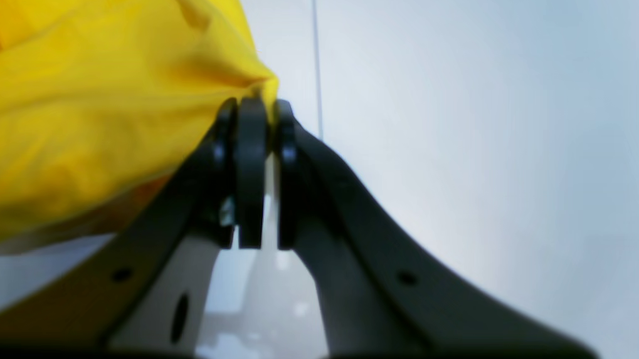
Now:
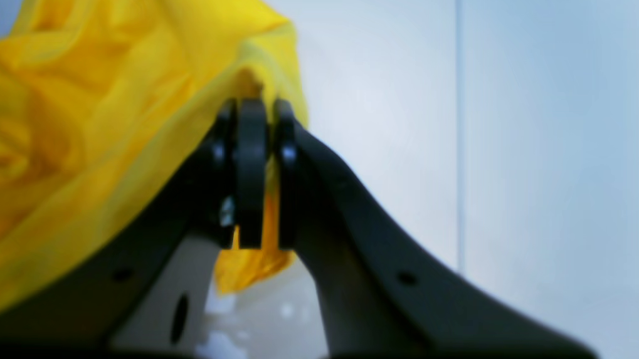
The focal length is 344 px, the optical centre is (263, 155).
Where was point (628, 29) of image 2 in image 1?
out of view
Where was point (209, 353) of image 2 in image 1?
hidden
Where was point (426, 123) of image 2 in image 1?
[282, 45]
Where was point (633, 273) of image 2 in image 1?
[485, 162]
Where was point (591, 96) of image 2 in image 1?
out of view
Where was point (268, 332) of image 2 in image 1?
hidden
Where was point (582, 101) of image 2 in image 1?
[423, 4]
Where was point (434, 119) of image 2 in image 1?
[290, 40]
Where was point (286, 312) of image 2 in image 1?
hidden
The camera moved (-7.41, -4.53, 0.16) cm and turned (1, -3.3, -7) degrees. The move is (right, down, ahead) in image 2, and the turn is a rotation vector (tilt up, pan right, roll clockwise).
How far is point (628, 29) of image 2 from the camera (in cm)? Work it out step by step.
Same point in image 1: out of view, so can't triangulate
Depth by eye ≈ 21.2 cm
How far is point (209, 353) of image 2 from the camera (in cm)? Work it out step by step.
Same point in image 1: hidden, so can't triangulate
Depth by eye ≈ 24.6 cm
